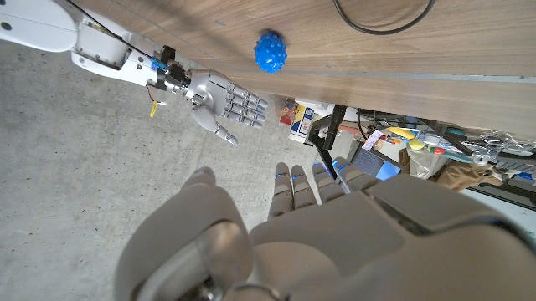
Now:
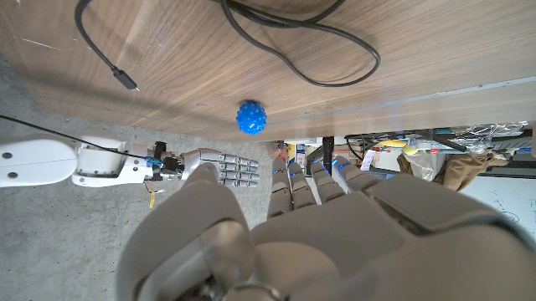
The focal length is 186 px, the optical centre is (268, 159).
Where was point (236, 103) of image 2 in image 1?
[258, 31]
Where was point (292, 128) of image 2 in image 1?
[308, 84]
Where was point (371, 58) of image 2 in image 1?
[423, 3]
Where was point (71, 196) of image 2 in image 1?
[72, 91]
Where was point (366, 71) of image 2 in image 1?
[410, 19]
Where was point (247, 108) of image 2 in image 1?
[269, 38]
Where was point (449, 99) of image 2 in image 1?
[481, 87]
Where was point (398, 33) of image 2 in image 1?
out of view
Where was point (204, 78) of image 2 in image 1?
out of view
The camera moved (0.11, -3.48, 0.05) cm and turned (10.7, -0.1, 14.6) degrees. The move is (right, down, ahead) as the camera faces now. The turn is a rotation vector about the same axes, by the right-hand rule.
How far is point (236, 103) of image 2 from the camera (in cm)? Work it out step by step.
Same point in image 1: (258, 31)
Lens distortion: small, but non-square pixels can throw off triangulation
Depth by eye ≈ 38.6 cm
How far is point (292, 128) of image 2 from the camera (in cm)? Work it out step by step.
Same point in image 1: (308, 84)
Lens distortion: small, but non-square pixels can throw off triangulation
Depth by eye ≈ 59.0 cm
